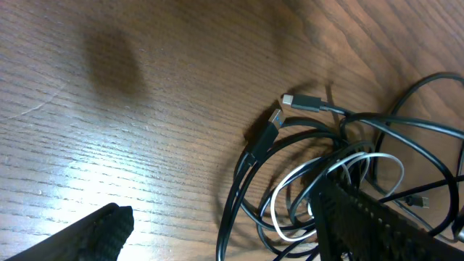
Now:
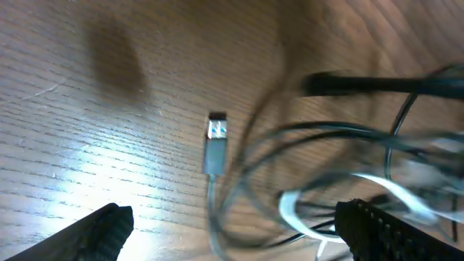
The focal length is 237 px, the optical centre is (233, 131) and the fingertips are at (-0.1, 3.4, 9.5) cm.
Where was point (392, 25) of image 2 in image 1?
[371, 37]
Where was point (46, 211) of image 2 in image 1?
[32, 228]
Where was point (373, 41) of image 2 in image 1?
[354, 52]
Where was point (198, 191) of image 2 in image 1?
[186, 202]
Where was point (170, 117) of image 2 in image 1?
[156, 131]
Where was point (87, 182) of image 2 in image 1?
[74, 198]
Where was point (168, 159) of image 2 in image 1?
[156, 173]
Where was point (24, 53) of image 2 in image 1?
[11, 73]
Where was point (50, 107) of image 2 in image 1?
[36, 126]
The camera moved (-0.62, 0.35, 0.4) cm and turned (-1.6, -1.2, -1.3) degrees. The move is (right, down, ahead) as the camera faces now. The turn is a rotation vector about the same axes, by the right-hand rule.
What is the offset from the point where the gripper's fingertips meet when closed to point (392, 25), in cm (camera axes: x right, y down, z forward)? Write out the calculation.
In image 1: (371, 37)
Lens distortion: small, but there's too little parallax to triangulate reliably
Estimated depth ≈ 18.7 cm
Right of the camera ≈ 12.8 cm
Down from the camera ≈ -8.5 cm
From the fingertips = (right, down, depth) - fingertips = (12.8, -8.5, 18.7) - (-0.1, 3.4, 9.5) = (12.9, -11.9, 9.2) cm
Between the fingers? no
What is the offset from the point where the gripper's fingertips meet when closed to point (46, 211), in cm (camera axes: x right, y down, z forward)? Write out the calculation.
In image 1: (32, 228)
Lens distortion: small
With the camera's turn undone = (32, 228) rotated by (1.6, 1.2, 1.3) degrees = (40, 214)
Parallax in x = 40 - 46 = -6 px, too small to triangulate
Estimated depth ≈ 13.9 cm
Right of the camera ≈ -11.2 cm
Down from the camera ≈ 4.8 cm
From the fingertips = (right, down, depth) - fingertips = (-11.2, 4.8, 13.9) - (-0.1, 3.4, 9.5) = (-11.1, 1.4, 4.4) cm
Between the fingers? no
